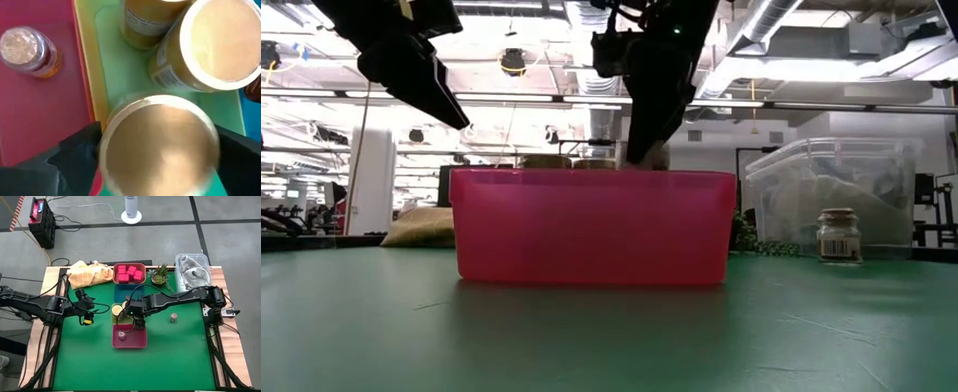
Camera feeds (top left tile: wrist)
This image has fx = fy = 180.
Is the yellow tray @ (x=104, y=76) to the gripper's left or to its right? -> Left, no doubt.
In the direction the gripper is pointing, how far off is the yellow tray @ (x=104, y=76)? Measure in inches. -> Around 4.2 inches to go.
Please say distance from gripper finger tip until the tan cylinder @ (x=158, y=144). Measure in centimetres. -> About 2.9 centimetres.
